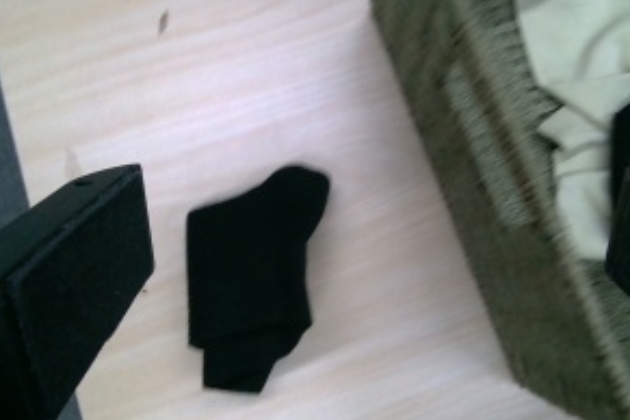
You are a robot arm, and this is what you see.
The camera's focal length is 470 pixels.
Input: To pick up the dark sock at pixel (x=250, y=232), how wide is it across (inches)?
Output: 3 in
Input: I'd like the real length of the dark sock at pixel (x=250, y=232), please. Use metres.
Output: 0.12 m
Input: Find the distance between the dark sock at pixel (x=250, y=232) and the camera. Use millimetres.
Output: 275 mm
